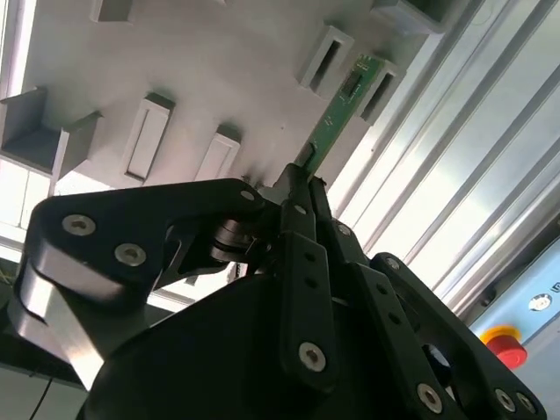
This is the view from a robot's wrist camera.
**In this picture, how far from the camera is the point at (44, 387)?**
1084 mm

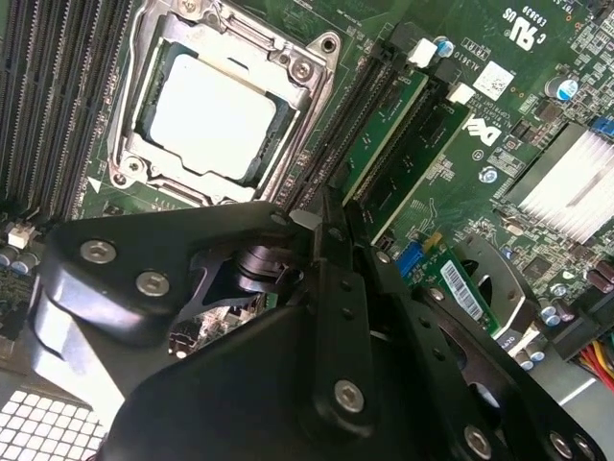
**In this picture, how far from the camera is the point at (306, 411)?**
62 mm

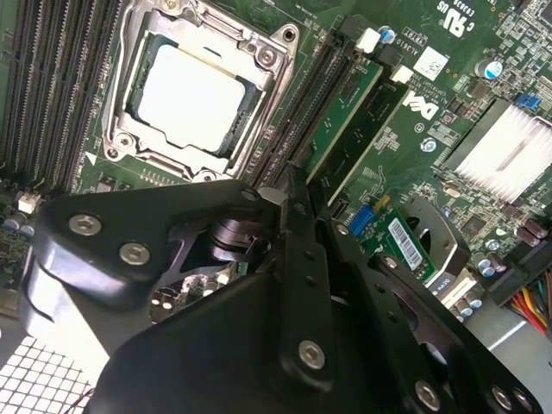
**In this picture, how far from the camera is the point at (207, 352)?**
64 mm

